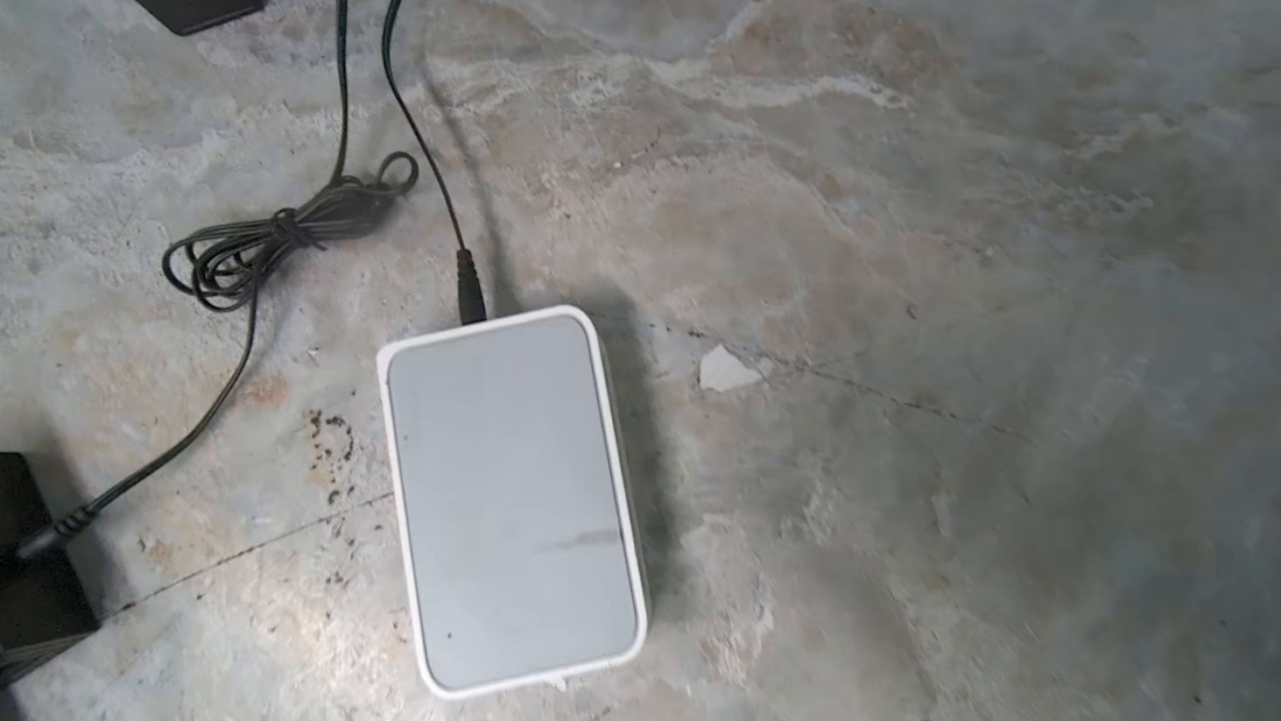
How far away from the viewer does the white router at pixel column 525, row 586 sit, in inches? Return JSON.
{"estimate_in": 7.0}
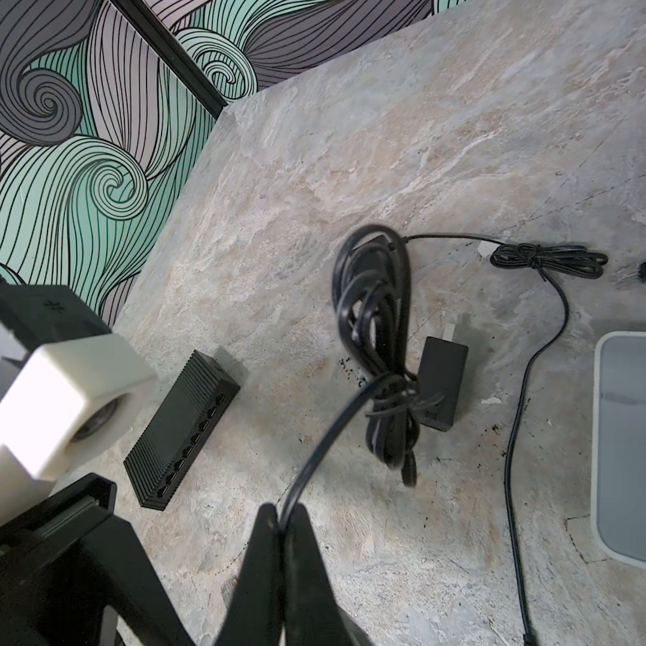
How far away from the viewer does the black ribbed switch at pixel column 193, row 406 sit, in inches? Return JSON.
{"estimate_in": 14.9}
